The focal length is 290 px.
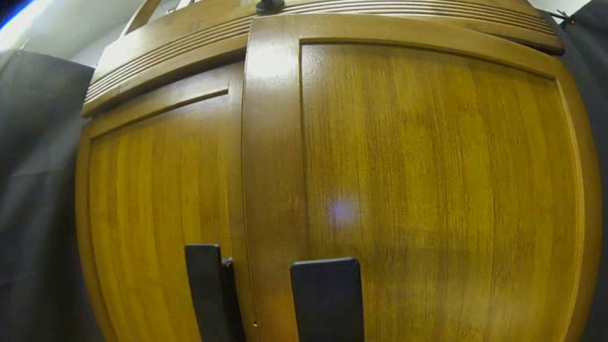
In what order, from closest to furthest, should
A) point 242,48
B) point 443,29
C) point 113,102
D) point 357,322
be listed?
point 357,322
point 443,29
point 242,48
point 113,102

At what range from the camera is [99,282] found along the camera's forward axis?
0.873 feet

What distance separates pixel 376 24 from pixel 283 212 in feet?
0.58

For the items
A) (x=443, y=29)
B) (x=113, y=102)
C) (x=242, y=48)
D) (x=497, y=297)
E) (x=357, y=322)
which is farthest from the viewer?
(x=113, y=102)

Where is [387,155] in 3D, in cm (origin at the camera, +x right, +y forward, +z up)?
(5.3, 17.6, 1.3)

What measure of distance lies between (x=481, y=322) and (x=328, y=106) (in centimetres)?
20.7

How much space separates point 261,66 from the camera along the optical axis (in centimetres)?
19.3

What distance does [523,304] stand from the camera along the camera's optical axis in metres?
0.14

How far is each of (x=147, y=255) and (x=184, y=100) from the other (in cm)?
18.5

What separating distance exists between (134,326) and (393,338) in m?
0.31

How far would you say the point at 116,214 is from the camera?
0.872 feet

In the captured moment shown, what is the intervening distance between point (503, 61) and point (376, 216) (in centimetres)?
18.3

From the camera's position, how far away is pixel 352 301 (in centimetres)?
11.1

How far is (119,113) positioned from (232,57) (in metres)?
0.17

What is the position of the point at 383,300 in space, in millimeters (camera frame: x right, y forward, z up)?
(51, 156, -93)

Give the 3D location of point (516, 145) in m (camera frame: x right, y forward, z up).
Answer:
(0.154, 0.164, 0.031)

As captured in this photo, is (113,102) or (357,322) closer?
(357,322)

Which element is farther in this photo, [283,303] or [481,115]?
[481,115]

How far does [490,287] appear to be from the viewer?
0.15m

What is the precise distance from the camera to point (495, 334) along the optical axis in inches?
5.43

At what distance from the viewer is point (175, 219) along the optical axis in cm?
24.5

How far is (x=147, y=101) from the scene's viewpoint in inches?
11.01

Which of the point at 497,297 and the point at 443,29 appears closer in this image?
the point at 497,297
